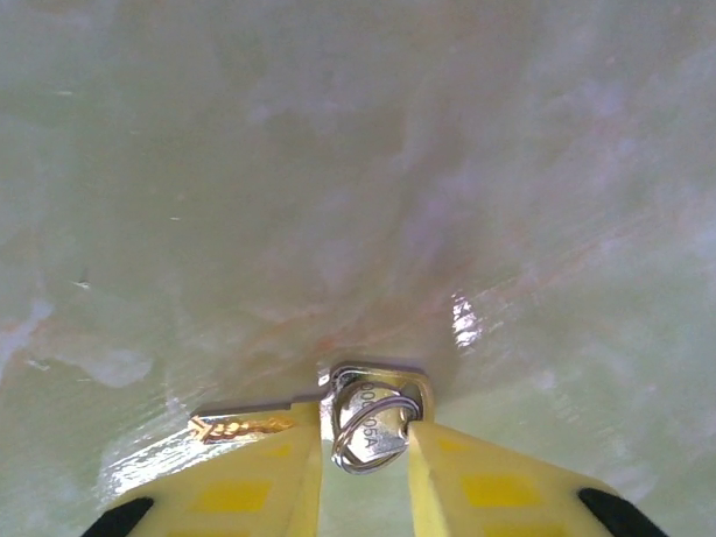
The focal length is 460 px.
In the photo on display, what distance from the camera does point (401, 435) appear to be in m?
0.102

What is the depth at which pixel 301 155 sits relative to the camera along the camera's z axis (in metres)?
0.082

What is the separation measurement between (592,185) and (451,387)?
51 mm

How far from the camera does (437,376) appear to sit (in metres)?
0.100

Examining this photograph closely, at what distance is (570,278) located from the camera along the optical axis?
0.095 meters

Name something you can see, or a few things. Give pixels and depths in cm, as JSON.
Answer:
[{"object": "counter", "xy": [330, 162], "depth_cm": 8.3}, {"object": "key", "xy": [371, 436], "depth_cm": 10.2}]

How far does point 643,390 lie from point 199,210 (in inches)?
4.22

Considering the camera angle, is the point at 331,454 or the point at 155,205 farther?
the point at 331,454

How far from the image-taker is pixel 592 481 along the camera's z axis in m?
0.066

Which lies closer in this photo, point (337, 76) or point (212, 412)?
point (337, 76)

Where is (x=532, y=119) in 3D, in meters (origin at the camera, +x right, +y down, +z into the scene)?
(0.032, -0.028, 0.084)

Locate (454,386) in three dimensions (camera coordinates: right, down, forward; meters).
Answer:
(0.022, 0.026, 0.102)

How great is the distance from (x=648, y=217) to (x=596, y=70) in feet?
0.105

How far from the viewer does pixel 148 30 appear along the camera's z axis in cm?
7.3

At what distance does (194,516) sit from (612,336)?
91mm

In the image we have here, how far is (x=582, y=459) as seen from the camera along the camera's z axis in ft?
0.369

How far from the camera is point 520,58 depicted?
0.080 metres
